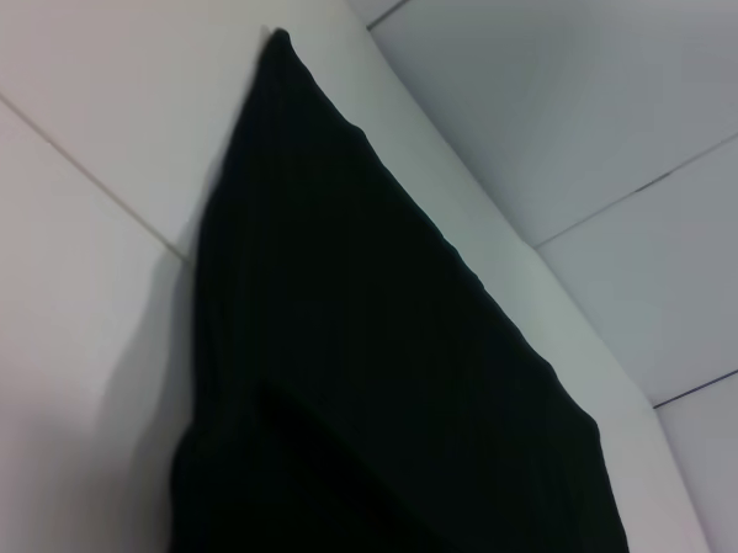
What's the distance from my viewpoint to point x=420, y=94? Report lengths in mm. Format: JSON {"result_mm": 882}
Compute the depth of point x=303, y=33 in camera coordinates. Report lengths in mm. Format: JSON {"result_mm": 640}
From the camera, how far is point x=630, y=294? Report lengths in mm. Format: JSON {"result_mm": 1040}
What's the depth to point x=171, y=177? Report lengths in mm. Format: JSON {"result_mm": 353}
Between point x=115, y=25 and point x=482, y=36, which is nearer the lens? Format: JSON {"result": "point x=115, y=25"}
